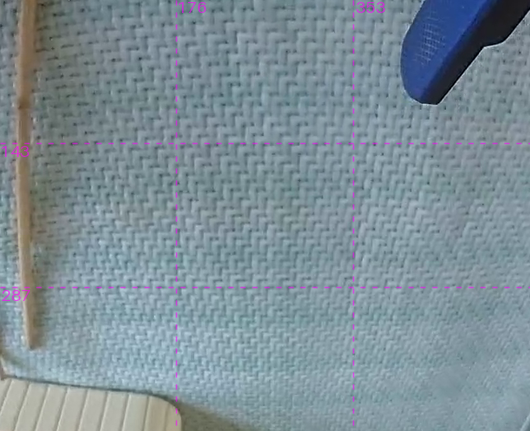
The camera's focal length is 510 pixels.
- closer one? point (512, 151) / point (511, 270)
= point (512, 151)
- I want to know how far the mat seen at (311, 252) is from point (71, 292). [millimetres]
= 137
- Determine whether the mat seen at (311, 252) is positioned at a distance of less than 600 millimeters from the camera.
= yes
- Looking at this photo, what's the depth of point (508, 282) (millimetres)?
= 281
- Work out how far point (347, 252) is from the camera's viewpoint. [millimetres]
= 264
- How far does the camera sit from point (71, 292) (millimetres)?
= 274
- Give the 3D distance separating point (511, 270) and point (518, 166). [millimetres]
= 72
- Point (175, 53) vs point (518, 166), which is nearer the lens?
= point (175, 53)
